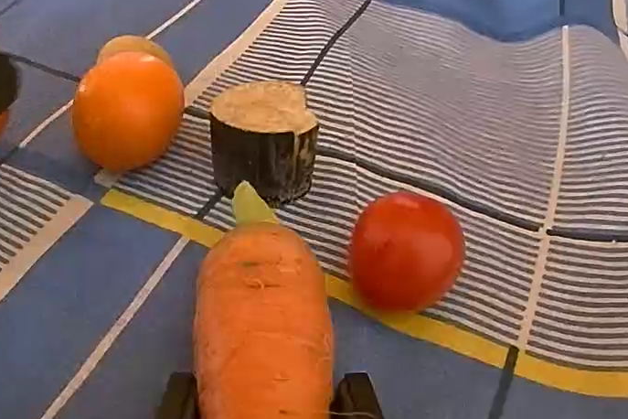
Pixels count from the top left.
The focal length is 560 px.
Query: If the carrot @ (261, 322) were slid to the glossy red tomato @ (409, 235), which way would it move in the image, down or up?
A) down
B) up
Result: B) up
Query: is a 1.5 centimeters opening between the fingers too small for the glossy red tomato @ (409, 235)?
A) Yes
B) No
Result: A) Yes
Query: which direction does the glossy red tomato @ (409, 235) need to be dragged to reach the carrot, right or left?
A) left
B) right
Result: A) left
